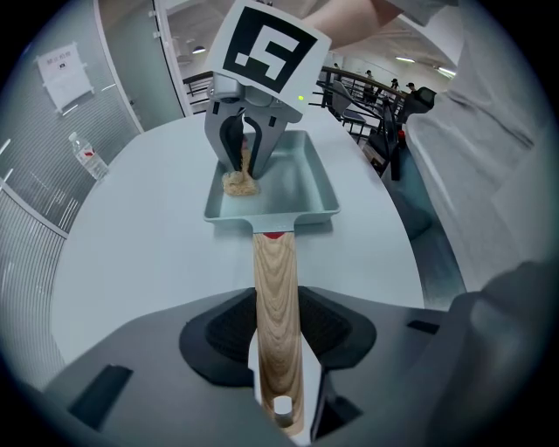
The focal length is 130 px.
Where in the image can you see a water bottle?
(87,160)

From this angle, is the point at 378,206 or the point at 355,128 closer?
the point at 378,206

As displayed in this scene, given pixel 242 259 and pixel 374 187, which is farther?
pixel 374 187

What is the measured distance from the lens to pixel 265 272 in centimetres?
11.9

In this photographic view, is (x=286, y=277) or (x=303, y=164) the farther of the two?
(x=303, y=164)

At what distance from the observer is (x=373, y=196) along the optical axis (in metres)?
0.204

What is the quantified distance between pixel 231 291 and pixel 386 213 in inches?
10.39

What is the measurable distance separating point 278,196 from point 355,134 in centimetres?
206.6

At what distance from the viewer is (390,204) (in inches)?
7.77

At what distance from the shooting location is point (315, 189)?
0.667ft

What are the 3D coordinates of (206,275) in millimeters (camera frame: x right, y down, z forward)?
(-84, 63, 141)

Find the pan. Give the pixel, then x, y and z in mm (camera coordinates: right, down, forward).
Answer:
[301,187], at (41, -58, 205)

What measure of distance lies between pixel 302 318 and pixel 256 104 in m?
0.193

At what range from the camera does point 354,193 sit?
0.206m

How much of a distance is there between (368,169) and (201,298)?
367 millimetres

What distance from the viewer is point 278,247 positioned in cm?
11.9

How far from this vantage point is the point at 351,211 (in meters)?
0.188

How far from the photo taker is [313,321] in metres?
0.072

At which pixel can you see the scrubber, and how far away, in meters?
(240, 182), 0.181 meters

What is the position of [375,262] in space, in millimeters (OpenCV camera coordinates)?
(133, 53, 149)
